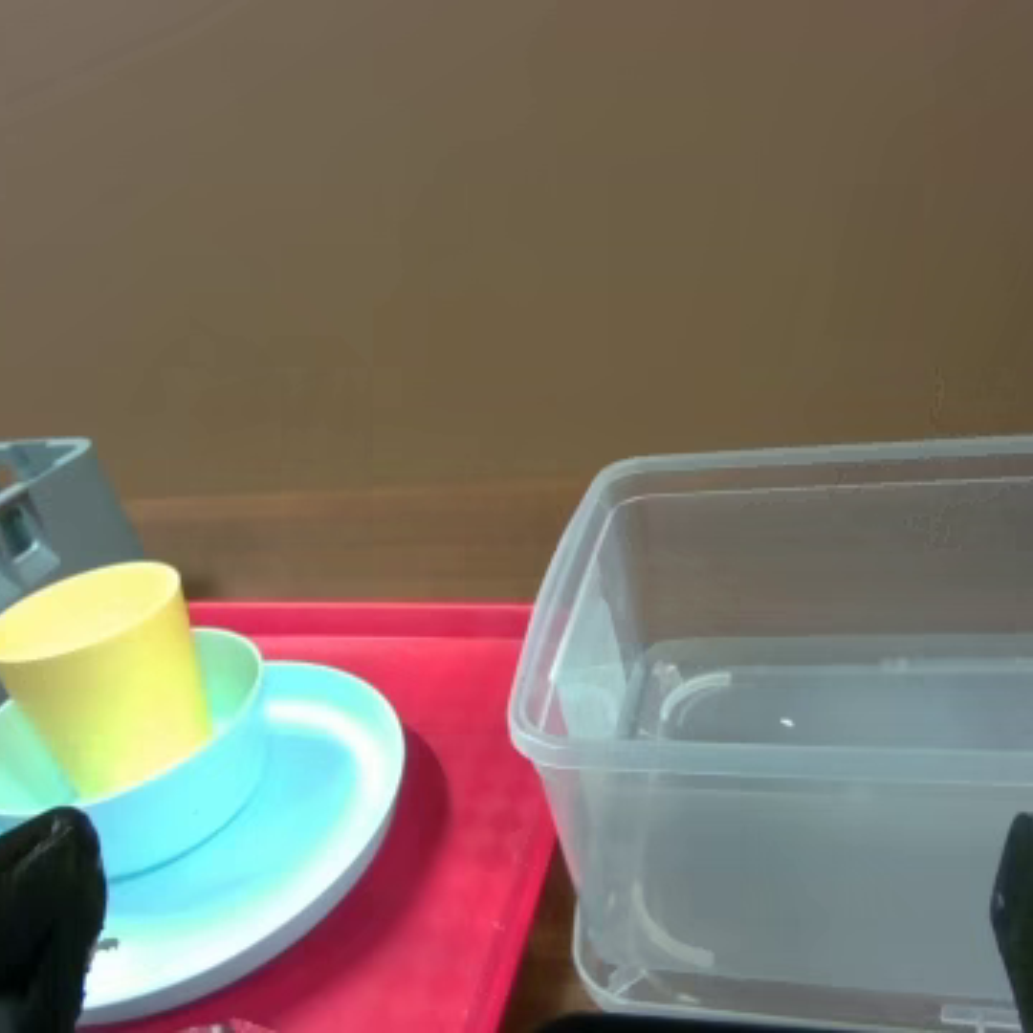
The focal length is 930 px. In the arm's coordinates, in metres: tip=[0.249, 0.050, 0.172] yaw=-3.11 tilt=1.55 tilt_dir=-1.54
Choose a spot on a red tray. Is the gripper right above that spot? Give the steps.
Red tray: at (406, 959)
Going straight down, the gripper lands: below the image
Gap right in the image ≈ -0.074 m
Gap up in the image ≈ 0.138 m
Image right, in the arm's axes = (cos(yaw), sin(yaw)) = (cos(-3.11), sin(-3.11)) = (-1.000, -0.032)
Image up, in the arm's axes = (-sin(yaw), cos(yaw)) = (0.032, -1.000)
Move = gap right × image right + gap up × image up = -0.074 × (-1.000, -0.032) + 0.138 × (0.032, -1.000) = (0.078, -0.136) m
Goal = tip + move = (0.249, 0.050) + (0.078, -0.136) = (0.327, -0.086) m
Length of the move = √(0.078² + (-0.136)²) = 0.157 m
Lined up (within 0.02 m)? 0.157 ≥ 0.02, so no
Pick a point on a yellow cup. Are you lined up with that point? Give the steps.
Yellow cup: at (87, 647)
Going straight down, the gripper lands: below the image
Gap right in the image ≈ -0.181 m
Gap up in the image ≈ 0.207 m
Image right, in the arm's axes = (cos(yaw), sin(yaw)) = (cos(-3.11), sin(-3.11)) = (-1.000, -0.032)
Image up, in the arm's axes = (-sin(yaw), cos(yaw)) = (0.032, -1.000)
Move = gap right × image right + gap up × image up = -0.181 × (-1.000, -0.032) + 0.207 × (0.032, -1.000) = (0.188, -0.201) m
Goal = tip + move = (0.249, 0.050) + (0.188, -0.201) = (0.437, -0.151) m
Length of the move = √(0.188² + (-0.201)²) = 0.275 m
Lined up (within 0.02 m)? 0.275 ≥ 0.02, so no
